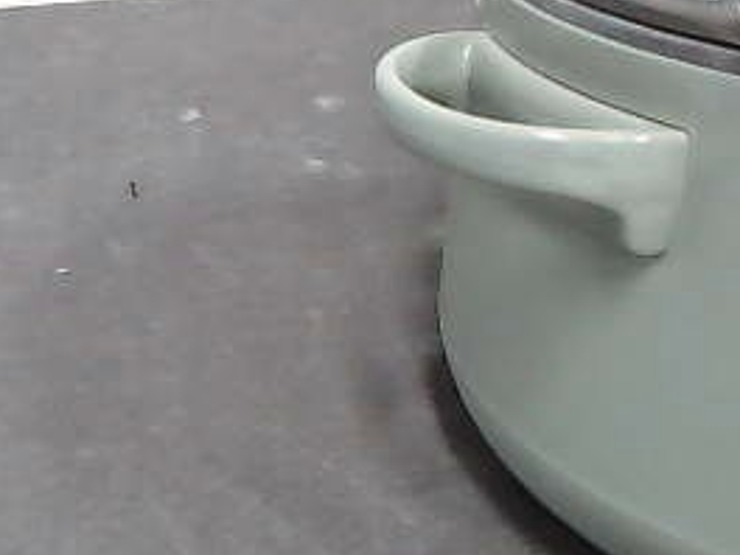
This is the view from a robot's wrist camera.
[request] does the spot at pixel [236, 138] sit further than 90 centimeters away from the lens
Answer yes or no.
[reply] no
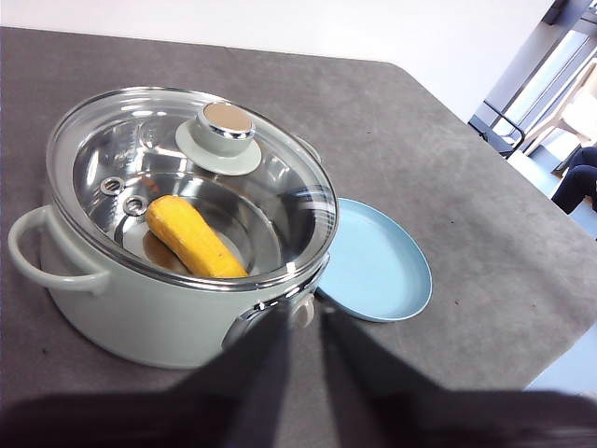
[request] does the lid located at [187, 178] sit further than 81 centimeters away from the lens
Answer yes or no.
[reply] no
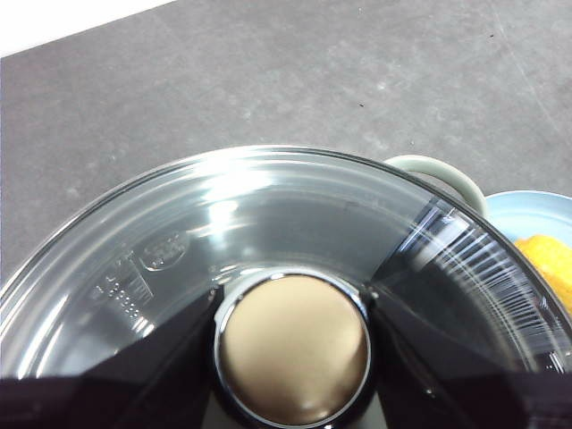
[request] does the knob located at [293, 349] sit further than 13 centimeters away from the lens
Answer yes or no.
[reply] no
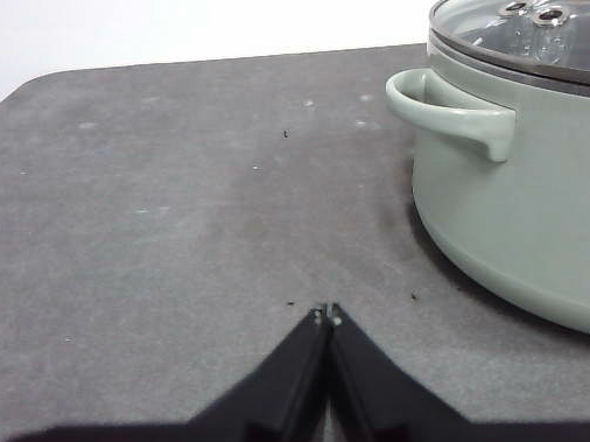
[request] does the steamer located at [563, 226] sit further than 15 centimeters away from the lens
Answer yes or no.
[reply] yes
